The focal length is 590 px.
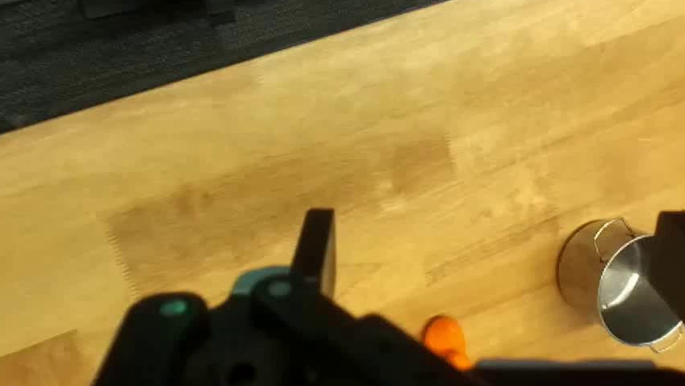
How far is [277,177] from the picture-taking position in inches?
18.28

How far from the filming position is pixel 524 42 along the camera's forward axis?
0.484 metres

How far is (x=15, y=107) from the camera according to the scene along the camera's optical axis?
1.122 m

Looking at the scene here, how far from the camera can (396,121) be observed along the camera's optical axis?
0.475 meters

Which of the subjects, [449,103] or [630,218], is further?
[630,218]

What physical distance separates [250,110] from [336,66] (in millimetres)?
74

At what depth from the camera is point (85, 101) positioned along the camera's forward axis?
114.1cm

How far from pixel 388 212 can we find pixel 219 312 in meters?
0.373

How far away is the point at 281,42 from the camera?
1.188 meters

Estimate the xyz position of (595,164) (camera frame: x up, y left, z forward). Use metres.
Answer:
(0.026, -0.226, 0.515)

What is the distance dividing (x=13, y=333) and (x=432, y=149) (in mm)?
341

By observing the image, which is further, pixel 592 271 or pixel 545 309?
pixel 545 309

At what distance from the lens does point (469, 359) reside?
52.2 cm

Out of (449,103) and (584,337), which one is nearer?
(449,103)

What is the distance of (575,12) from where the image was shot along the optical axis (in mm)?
488

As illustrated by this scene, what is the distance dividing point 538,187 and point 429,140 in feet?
0.361

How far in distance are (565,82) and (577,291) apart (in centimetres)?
18.1

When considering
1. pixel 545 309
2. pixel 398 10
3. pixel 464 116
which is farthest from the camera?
pixel 398 10

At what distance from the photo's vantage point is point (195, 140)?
0.449 m

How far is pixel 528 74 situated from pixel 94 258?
0.372m

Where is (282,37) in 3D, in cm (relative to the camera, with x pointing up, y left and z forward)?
(31.3, 11.9, 118.8)

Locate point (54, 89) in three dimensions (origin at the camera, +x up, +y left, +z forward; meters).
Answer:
(0.193, 0.531, 1.127)

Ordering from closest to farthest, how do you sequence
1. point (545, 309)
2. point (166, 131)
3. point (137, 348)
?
point (137, 348) → point (166, 131) → point (545, 309)
